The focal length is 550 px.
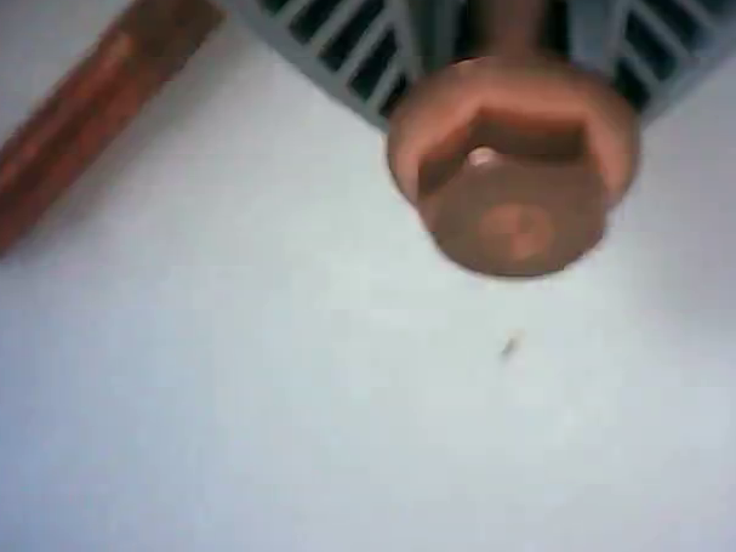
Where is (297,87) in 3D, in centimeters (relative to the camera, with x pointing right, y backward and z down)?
(-1.8, -13.7, -4.7)

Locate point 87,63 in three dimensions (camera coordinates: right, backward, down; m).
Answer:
(-0.066, -0.129, -0.050)

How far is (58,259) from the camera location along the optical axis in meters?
0.152

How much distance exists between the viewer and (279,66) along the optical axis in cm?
13.5

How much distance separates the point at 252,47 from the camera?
0.435 ft

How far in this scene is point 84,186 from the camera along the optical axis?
145 millimetres

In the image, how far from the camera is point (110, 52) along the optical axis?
0.128m

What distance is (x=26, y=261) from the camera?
0.152m

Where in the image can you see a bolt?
(512, 186)

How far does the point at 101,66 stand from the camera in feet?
0.422

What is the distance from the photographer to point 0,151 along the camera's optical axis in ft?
0.445
